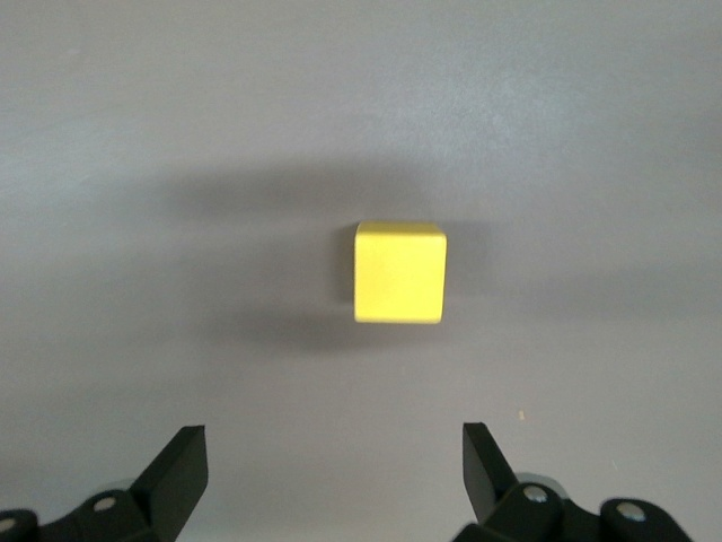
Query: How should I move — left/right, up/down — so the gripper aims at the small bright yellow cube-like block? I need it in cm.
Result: right 3.1; up 6.1
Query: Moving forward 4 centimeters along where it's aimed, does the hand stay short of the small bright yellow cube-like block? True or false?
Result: True
